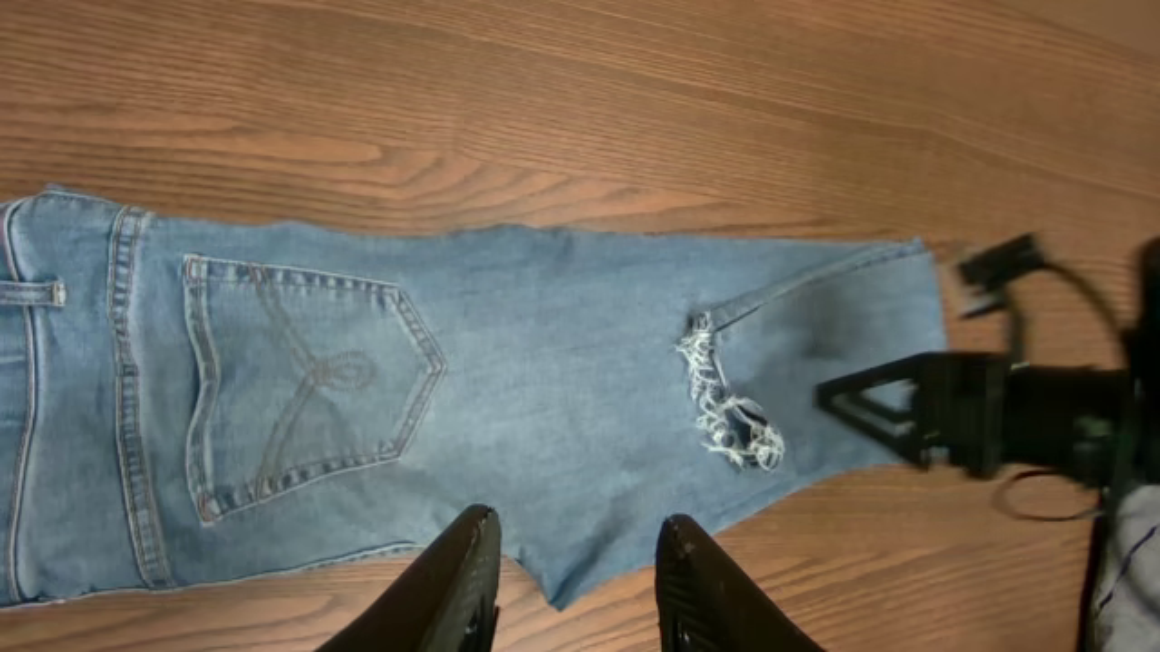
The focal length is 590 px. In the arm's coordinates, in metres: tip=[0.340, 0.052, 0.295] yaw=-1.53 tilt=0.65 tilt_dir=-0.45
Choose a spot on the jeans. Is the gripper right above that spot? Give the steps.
Jeans: pixel (287, 386)
Where the gripper would land: (420, 423)
Offset right in the picture: about -0.079 m
Offset up in the picture: about 0.023 m
Picture right, in the arm's axes = (cos(yaw), sin(yaw)) = (cos(-1.53), sin(-1.53)) = (0.041, -0.999)
Picture up, in the arm's axes = (-sin(yaw), cos(yaw)) = (0.999, 0.041)
Move = offset right * picture right + offset up * picture up = -0.079 * (0.041, -0.999) + 0.023 * (0.999, 0.041) = (0.020, 0.080) m
New position = tip + move = (0.340, 0.052) + (0.020, 0.080) = (0.360, 0.132) m
Length of the move = sqrt(0.020^2 + 0.080^2) = 0.082 m
Lined up (within 0.02 m)? 0.082 >= 0.02, so no
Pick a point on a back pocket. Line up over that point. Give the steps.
Back pocket: pixel (319, 361)
Where the gripper would land: (420, 423)
Offset right in the picture: about -0.061 m
Offset up in the picture: about 0.039 m
Picture right, in the arm's axes = (cos(yaw), sin(yaw)) = (cos(-1.53), sin(-1.53)) = (0.041, -0.999)
Picture up, in the arm's axes = (-sin(yaw), cos(yaw)) = (0.999, 0.041)
Move = offset right * picture right + offset up * picture up = -0.061 * (0.041, -0.999) + 0.039 * (0.999, 0.041) = (0.036, 0.063) m
New position = tip + move = (0.340, 0.052) + (0.036, 0.063) = (0.376, 0.115) m
Length of the move = sqrt(0.036^2 + 0.063^2) = 0.073 m
Already lined up (within 0.02 m)? 0.073 >= 0.02, so no
